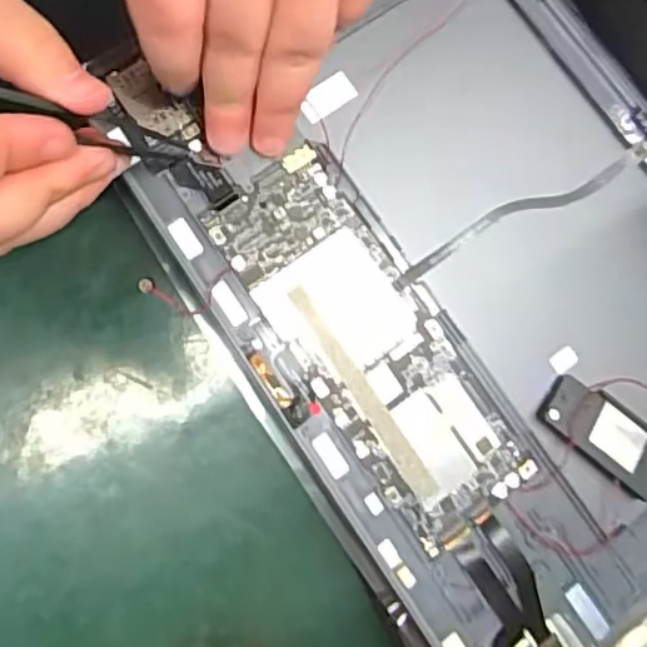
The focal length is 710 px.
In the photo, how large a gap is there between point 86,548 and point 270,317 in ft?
0.309

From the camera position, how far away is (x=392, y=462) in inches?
9.37

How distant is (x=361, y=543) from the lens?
0.236 meters

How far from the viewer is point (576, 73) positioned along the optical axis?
259mm

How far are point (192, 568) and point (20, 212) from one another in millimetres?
131

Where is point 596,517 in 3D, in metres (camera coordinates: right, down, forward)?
(0.081, 0.054, 0.253)

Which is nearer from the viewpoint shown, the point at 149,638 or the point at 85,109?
the point at 85,109

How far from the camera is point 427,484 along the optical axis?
24.0cm

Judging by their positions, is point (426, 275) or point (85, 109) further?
point (426, 275)

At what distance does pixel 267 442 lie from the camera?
0.253 m

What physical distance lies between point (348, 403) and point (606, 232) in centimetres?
11.2

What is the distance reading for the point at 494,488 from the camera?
24.5cm

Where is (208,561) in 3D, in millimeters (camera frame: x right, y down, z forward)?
(-40, 72, 248)

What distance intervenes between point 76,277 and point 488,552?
0.156m

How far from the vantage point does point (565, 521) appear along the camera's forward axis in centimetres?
25.0

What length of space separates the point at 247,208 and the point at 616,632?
169mm

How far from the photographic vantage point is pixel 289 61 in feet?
0.634

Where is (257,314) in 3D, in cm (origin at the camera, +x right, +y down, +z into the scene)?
(-2.3, -0.5, 23.1)

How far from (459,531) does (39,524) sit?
13.1cm

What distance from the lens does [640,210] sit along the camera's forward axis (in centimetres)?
26.5
